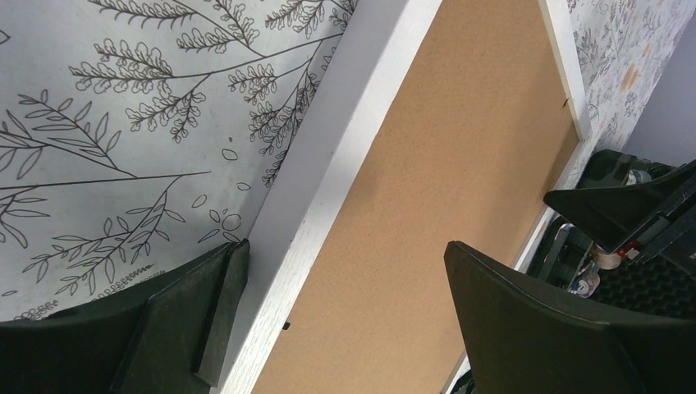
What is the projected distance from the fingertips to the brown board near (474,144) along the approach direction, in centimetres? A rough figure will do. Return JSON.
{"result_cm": 9}
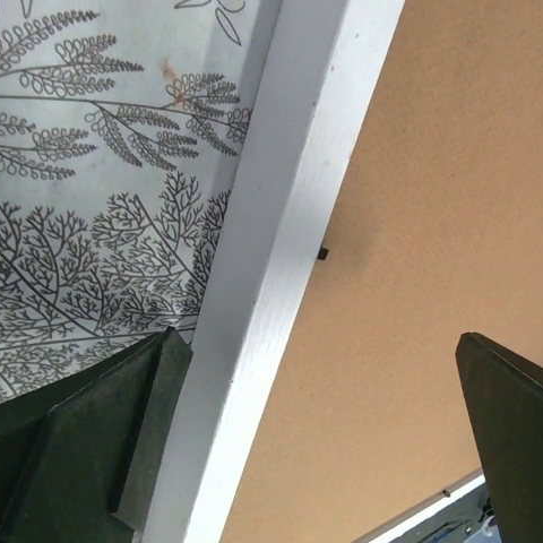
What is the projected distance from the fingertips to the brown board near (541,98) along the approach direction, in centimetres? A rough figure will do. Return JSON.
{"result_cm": 11}
